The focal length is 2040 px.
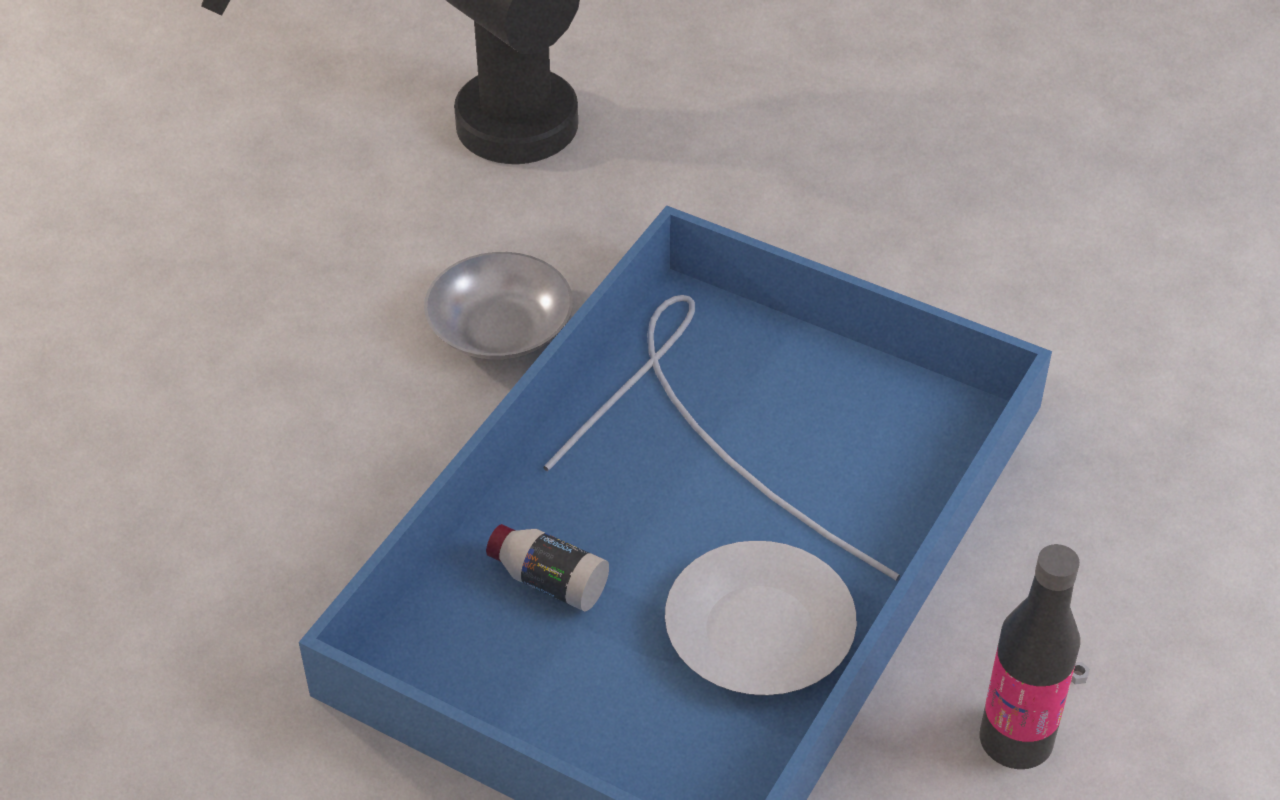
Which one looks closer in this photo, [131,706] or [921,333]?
[131,706]

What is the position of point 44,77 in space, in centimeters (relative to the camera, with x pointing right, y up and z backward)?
(-65.4, 35.4, -223.5)

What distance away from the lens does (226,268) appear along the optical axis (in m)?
2.027

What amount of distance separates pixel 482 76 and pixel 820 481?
585 millimetres

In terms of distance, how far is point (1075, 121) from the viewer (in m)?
2.179

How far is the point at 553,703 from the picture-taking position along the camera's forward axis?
167.0cm

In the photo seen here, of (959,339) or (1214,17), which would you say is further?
(1214,17)

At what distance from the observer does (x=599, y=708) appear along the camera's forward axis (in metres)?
1.666

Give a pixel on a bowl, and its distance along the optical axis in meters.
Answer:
(498, 305), 1.985 meters

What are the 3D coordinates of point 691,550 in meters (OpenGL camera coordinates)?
(0.045, -0.131, -1.778)

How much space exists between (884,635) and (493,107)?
0.769 m

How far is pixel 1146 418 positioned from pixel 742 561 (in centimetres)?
42.2

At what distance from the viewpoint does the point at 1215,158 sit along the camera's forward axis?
84.15 inches

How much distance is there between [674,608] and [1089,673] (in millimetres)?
349

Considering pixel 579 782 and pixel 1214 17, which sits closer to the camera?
pixel 579 782

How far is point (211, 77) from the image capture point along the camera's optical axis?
2.234 metres

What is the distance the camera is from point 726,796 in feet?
5.281

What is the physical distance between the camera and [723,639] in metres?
1.708

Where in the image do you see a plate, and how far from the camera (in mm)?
[760, 617], 1724 mm
